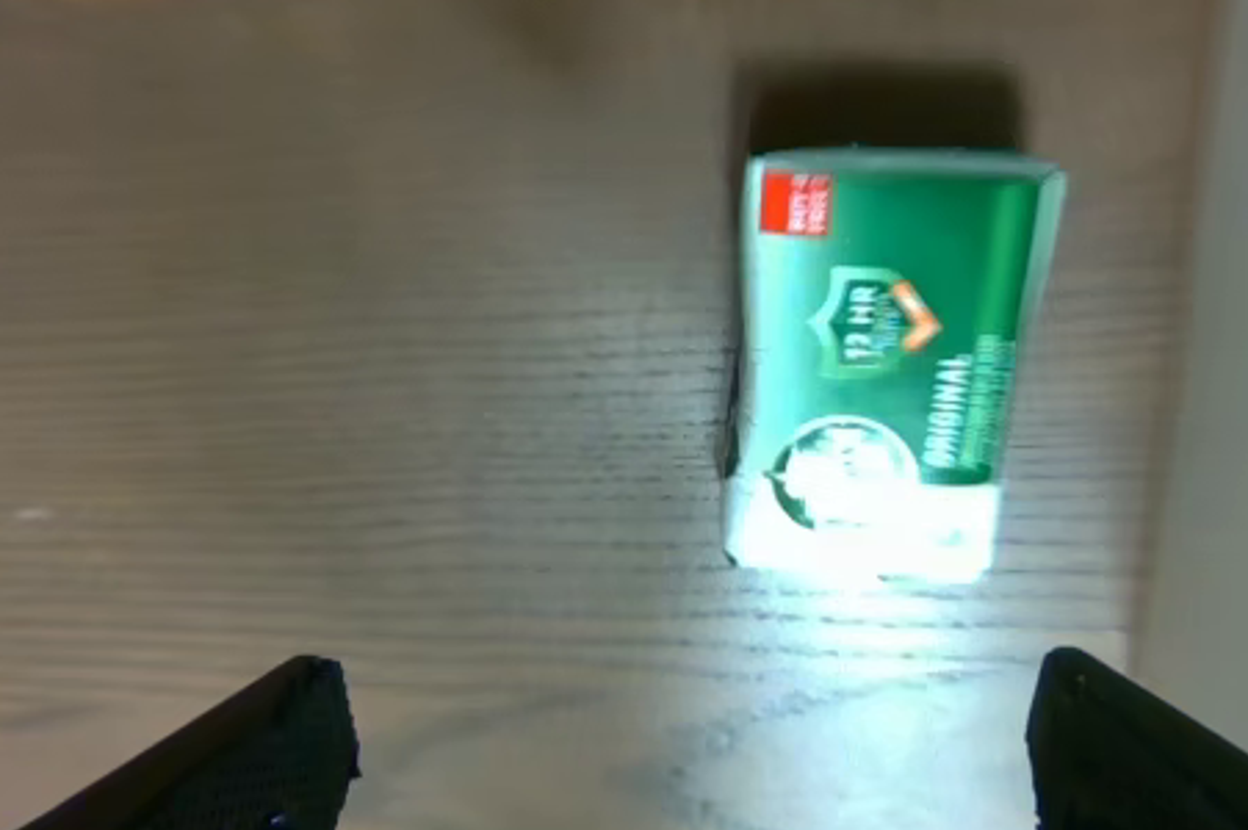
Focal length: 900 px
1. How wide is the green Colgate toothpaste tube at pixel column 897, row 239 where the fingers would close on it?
5.1 cm, roughly.
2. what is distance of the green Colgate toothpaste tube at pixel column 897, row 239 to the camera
Looks like 16.1 cm.
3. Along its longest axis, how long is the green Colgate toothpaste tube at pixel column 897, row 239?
It's 8.6 cm long.
